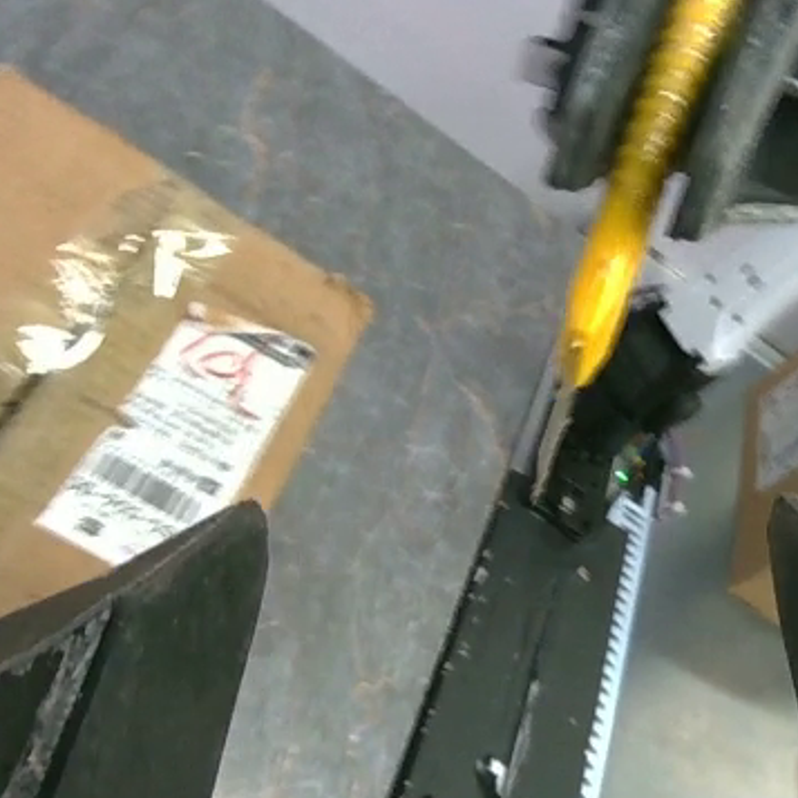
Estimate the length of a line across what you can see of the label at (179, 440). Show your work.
True size ≈ 5.1 cm
Opposite edges: (126, 401), (239, 484)
Size in pixels = √((239 - 126)² + (484 - 401)²) = 140 px
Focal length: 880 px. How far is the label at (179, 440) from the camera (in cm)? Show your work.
Depth = focal length · true size / size in pixels = 880 · 5.1 / 140 = 32.1 cm
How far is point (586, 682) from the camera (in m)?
0.603
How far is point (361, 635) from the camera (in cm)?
53.2
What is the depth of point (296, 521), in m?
0.547
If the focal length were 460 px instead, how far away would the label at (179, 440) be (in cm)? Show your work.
Depth = focal length · true size / size in pixels = 460 · 5.1 / 140 = 16.8 cm
